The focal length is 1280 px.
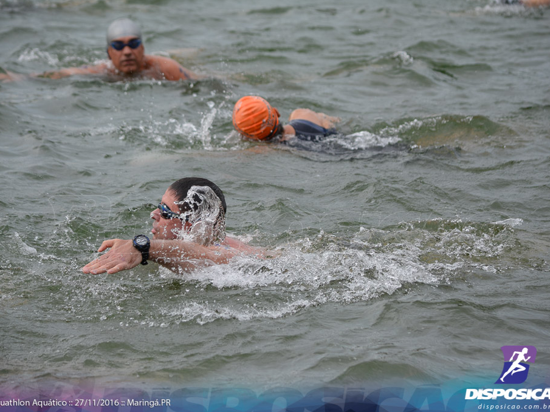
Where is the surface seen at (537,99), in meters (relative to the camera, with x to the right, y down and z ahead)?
(3.94, -1.61, 19.18)

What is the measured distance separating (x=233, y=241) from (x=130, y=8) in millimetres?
23744

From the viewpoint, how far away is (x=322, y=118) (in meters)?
16.6

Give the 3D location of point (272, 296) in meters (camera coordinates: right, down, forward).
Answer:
(-0.02, 0.65, 9.23)

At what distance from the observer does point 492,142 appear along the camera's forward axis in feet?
52.5

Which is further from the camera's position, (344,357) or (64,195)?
(64,195)

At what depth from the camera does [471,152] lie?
609 inches

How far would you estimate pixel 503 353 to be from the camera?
7.51 m

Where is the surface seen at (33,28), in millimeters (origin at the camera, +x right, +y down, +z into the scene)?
(-5146, -3798, 27219)

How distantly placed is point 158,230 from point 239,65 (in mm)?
14631

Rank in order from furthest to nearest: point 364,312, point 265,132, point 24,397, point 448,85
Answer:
point 448,85 → point 265,132 → point 364,312 → point 24,397

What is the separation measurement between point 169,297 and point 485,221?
3901 millimetres

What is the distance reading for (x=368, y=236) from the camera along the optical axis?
11.2 m

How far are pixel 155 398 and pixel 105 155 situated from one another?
8423 mm

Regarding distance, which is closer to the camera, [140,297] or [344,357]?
[344,357]

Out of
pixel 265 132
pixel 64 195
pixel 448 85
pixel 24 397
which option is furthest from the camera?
pixel 448 85

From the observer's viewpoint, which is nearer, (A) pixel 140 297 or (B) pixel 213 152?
(A) pixel 140 297

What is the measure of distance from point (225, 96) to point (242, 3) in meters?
16.4

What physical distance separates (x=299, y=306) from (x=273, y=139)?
6.91 meters

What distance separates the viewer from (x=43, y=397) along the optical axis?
700 centimetres

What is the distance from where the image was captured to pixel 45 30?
27.3 m

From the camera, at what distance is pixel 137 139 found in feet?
52.6

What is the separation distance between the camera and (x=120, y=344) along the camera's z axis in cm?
800
